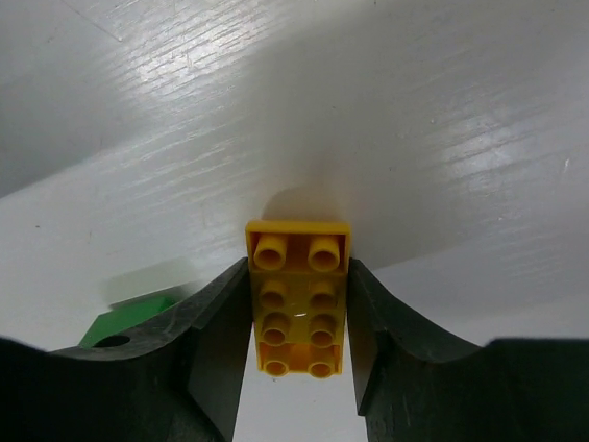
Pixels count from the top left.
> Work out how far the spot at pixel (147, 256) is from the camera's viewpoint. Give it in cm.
15.6 cm
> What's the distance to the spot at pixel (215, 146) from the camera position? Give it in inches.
5.1 in
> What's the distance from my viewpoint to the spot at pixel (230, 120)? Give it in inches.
5.0 in
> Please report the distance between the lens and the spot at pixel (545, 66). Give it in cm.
10.9 cm
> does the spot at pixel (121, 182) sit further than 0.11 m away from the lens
Yep
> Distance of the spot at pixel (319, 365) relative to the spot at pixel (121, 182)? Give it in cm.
9.5 cm
